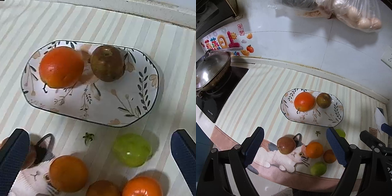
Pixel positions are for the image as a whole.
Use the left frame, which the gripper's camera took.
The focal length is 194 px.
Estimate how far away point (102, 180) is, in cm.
29.9
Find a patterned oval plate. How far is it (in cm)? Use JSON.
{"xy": [132, 112], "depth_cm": 32.9}
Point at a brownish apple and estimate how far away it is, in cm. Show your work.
Pixel: (107, 63)
Edges: (107, 45), (107, 82)
Apparent size = 82 - 45 = 37 px
True size ≈ 6.5 cm
Depth = focal length · true size / apparent size = 194 · 6.5 / 37 = 34.1 cm
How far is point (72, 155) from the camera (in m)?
0.299
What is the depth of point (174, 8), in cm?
38.3
